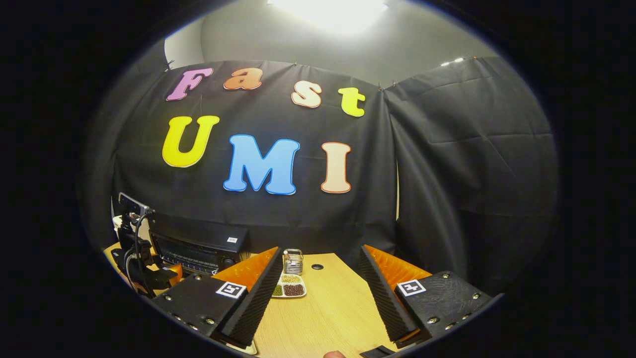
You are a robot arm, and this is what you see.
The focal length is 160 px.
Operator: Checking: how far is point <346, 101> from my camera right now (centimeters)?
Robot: 80.5
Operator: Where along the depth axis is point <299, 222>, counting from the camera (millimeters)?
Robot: 700
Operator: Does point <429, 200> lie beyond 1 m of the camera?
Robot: no
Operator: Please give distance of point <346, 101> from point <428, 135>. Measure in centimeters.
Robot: 51.5
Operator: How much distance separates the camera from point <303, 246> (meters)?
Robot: 0.705
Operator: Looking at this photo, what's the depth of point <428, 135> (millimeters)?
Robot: 664
